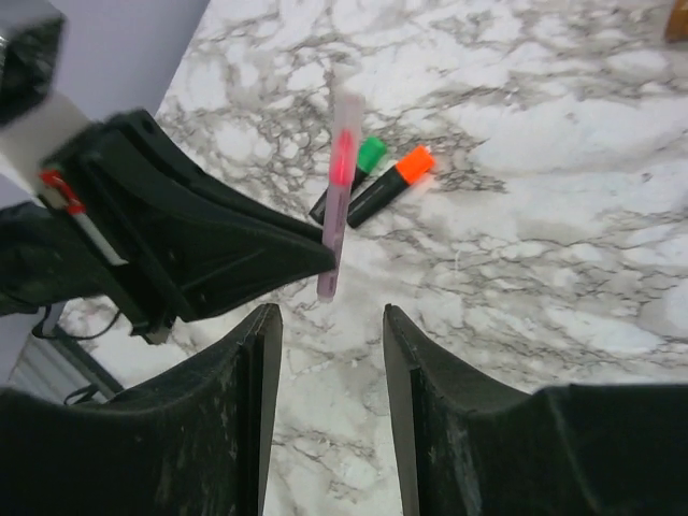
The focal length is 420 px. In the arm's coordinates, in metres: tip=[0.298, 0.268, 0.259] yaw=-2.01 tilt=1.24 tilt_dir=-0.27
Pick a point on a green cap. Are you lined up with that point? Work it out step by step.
Green cap: at (373, 147)
Spot straight below the gripper: (472, 367)
Error right in the picture ≈ -0.072 m
Error up in the picture ≈ 0.221 m
Picture right, in the arm's axes = (cos(yaw), sin(yaw)) = (cos(-2.01), sin(-2.01)) = (-0.425, -0.905)
Picture up, in the arm's axes = (-sin(yaw), cos(yaw)) = (0.905, -0.425)
Move = error right · picture right + error up · picture up = -0.072 · (-0.425, -0.905) + 0.221 · (0.905, -0.425) = (0.231, -0.029) m
Target = tip + move = (0.298, 0.268) + (0.231, -0.029) = (0.529, 0.239) m
Distance to move = √(0.231² + (-0.029)²) = 0.233 m
Lined up (within 0.02 m)? 0.233 ≥ 0.02, so no
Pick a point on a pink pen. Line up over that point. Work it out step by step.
Pink pen: at (326, 285)
Spot straight below the gripper: (472, 367)
Error right in the picture ≈ -0.044 m
Error up in the picture ≈ 0.035 m
Picture right, in the arm's axes = (cos(yaw), sin(yaw)) = (cos(-2.01), sin(-2.01)) = (-0.425, -0.905)
Picture up, in the arm's axes = (-sin(yaw), cos(yaw)) = (0.905, -0.425)
Move = error right · picture right + error up · picture up = -0.044 · (-0.425, -0.905) + 0.035 · (0.905, -0.425) = (0.050, 0.025) m
Target = tip + move = (0.298, 0.268) + (0.050, 0.025) = (0.348, 0.293) m
Distance to move = √(0.050² + 0.025²) = 0.056 m
Lined up already (within 0.02 m)? 0.056 ≥ 0.02, so no
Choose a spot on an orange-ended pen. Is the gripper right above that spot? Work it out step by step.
Orange-ended pen: at (419, 161)
Spot straight below the gripper: (472, 367)
Error right in the picture ≈ -0.026 m
Error up in the picture ≈ 0.191 m
Picture right, in the arm's axes = (cos(yaw), sin(yaw)) = (cos(-2.01), sin(-2.01)) = (-0.425, -0.905)
Picture up, in the arm's axes = (-sin(yaw), cos(yaw)) = (0.905, -0.425)
Move = error right · picture right + error up · picture up = -0.026 · (-0.425, -0.905) + 0.191 · (0.905, -0.425) = (0.184, -0.058) m
Target = tip + move = (0.298, 0.268) + (0.184, -0.058) = (0.482, 0.210) m
Distance to move = √(0.184² + (-0.058)²) = 0.193 m
Lined up (within 0.02 m)? 0.193 ≥ 0.02, so no
